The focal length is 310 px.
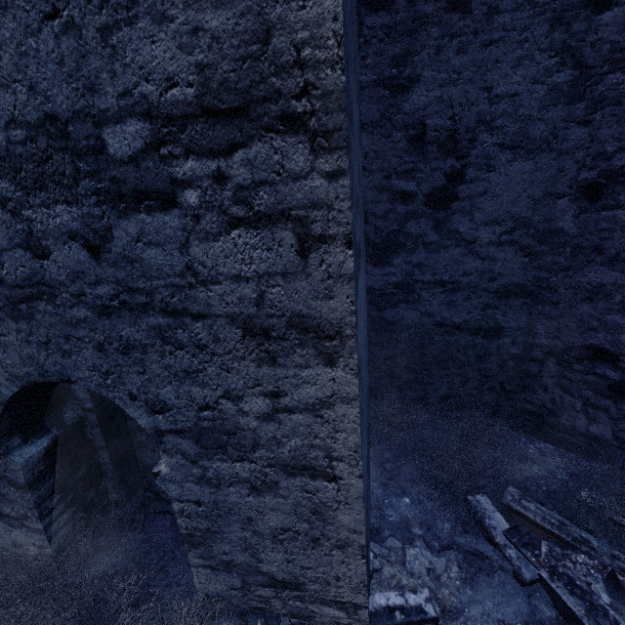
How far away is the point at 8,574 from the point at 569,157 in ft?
19.7

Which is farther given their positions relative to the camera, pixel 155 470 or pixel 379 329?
pixel 379 329

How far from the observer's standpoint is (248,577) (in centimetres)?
205

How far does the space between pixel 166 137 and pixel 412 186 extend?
2.74 meters

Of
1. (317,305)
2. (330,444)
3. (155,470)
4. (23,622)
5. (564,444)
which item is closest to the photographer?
(317,305)

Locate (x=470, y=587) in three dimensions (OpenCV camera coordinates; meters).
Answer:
(1.20, 2.10, 2.39)

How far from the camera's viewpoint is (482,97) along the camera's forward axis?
3.00 m

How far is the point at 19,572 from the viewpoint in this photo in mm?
2299

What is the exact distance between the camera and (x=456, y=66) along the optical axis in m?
2.96

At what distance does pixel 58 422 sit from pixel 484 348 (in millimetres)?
4271

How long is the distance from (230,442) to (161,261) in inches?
40.2

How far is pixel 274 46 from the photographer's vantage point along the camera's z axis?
1104mm

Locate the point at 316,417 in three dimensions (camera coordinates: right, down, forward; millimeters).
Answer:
(22, 526, 1565)

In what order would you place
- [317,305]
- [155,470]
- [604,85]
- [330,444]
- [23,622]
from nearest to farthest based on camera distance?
[317,305]
[330,444]
[155,470]
[23,622]
[604,85]

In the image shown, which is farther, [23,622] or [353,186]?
[23,622]

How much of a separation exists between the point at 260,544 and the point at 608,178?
4.11m

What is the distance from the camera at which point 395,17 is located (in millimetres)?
2930

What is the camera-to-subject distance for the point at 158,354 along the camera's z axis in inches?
63.6

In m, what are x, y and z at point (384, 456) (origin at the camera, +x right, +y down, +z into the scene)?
(0.85, 1.71, 3.72)

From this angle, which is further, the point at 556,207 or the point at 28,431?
the point at 556,207

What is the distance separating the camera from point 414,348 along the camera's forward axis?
12.8 ft

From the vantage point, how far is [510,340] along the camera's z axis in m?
3.66

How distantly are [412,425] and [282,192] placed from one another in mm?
3602
